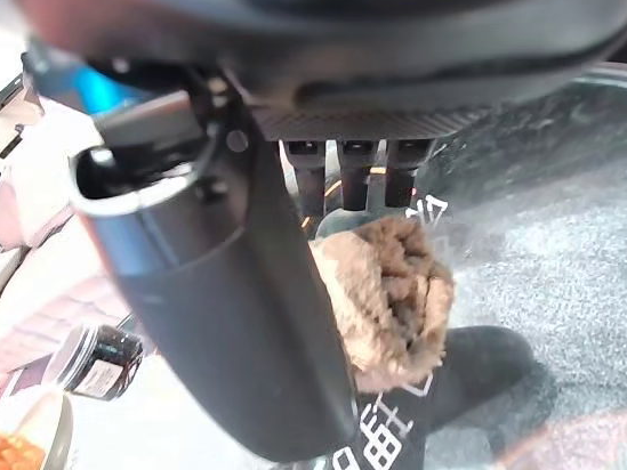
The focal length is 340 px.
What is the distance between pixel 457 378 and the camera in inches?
5.14

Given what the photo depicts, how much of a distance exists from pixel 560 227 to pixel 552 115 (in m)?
0.074

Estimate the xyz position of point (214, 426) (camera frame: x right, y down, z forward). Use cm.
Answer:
(-6.3, 12.1, 21.9)

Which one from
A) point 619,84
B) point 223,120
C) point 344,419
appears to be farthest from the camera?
point 619,84

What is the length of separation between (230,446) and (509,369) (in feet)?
0.524

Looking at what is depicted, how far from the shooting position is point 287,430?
7.0 cm

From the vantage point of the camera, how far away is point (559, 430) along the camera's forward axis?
0.100 metres

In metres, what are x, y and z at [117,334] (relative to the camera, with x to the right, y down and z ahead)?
(-0.193, 0.098, 0.345)

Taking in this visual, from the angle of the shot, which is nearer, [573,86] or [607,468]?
[607,468]

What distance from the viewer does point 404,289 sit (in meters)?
0.103

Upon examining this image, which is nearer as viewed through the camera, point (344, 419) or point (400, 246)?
point (344, 419)

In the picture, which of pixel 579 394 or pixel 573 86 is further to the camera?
pixel 573 86

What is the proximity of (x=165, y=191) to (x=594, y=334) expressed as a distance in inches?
5.12

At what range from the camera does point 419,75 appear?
2.00 inches

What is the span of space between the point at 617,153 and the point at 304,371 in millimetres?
156

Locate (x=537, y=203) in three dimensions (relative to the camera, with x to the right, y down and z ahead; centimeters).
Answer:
(9.9, -1.4, 14.8)

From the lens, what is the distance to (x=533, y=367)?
0.114 metres

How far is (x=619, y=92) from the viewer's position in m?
0.150

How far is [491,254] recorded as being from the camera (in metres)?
0.149

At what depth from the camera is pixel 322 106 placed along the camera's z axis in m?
0.060

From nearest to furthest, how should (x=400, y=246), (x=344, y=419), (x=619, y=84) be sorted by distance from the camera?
(x=344, y=419) → (x=400, y=246) → (x=619, y=84)

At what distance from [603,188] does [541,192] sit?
0.89 inches
